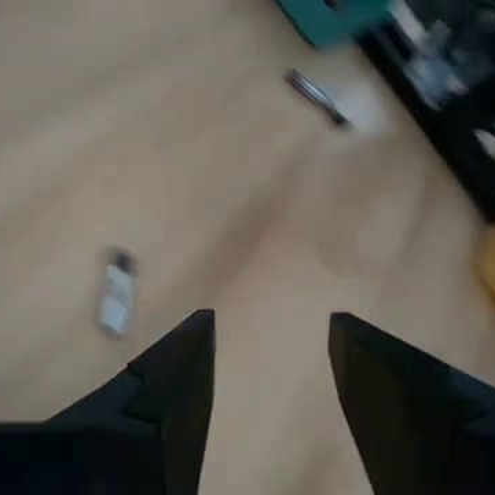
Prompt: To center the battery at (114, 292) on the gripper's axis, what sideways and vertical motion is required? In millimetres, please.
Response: Left: 70mm, down: 42mm

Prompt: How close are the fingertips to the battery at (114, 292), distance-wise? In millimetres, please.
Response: Roughly 138mm

